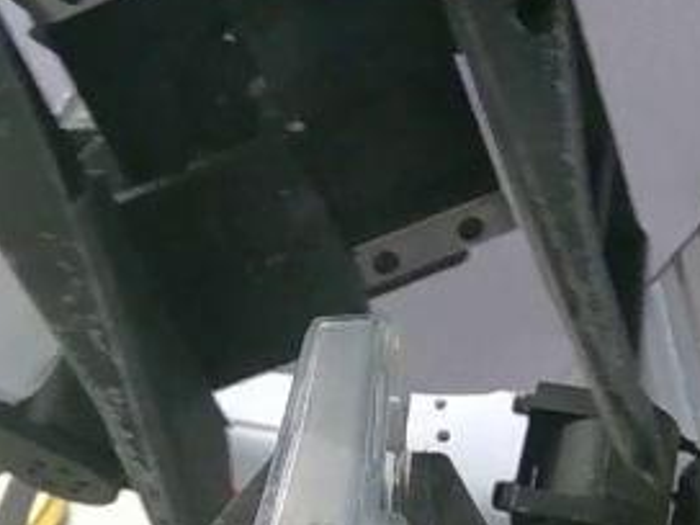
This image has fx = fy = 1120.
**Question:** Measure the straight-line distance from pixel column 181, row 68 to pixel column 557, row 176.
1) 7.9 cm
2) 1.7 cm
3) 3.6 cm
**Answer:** 1)

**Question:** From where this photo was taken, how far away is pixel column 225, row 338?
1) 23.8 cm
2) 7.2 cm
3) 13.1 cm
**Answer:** 1)

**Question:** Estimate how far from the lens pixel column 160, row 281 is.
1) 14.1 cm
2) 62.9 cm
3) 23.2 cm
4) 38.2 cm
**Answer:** 3)

